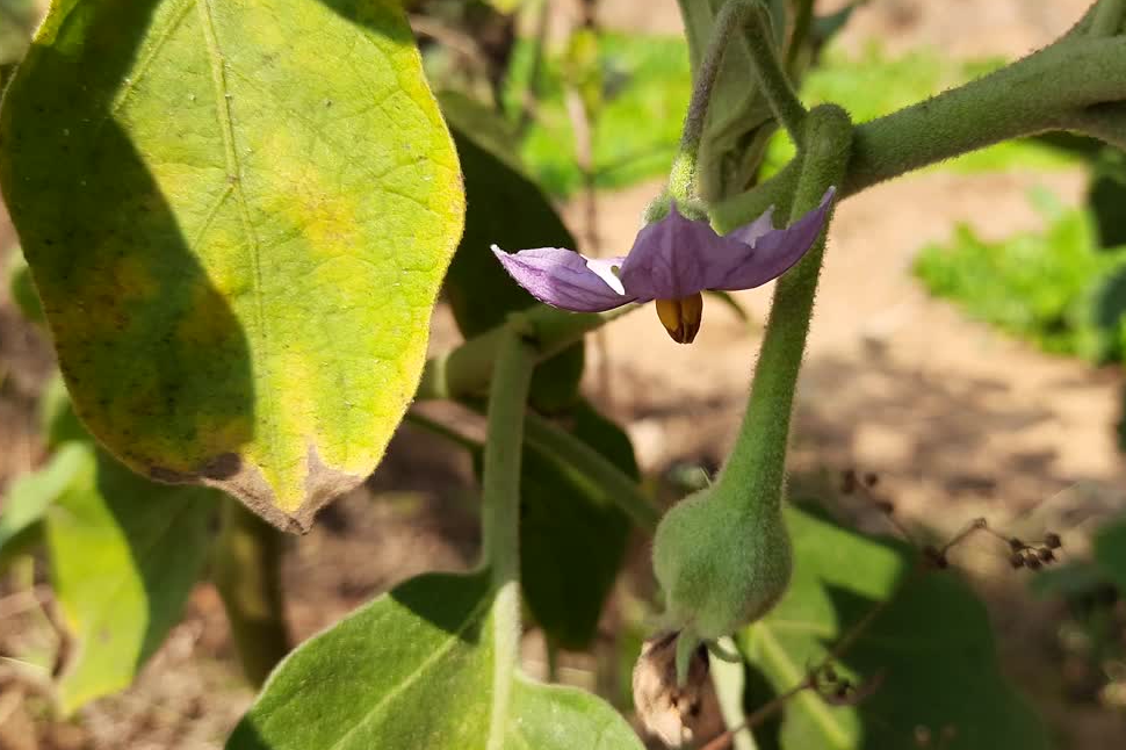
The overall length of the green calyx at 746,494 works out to 6.4 cm.
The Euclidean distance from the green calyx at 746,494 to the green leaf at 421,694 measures 5.4 cm.
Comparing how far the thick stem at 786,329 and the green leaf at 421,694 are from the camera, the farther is the green leaf.
